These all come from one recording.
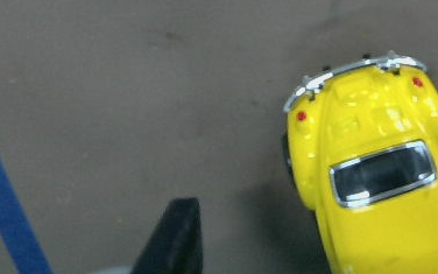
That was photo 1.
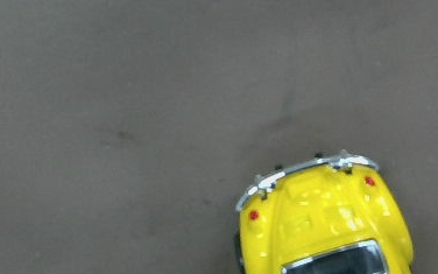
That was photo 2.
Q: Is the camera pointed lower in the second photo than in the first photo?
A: No
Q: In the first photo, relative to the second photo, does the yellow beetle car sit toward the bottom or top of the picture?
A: Top
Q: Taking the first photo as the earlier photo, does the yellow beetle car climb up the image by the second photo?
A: No
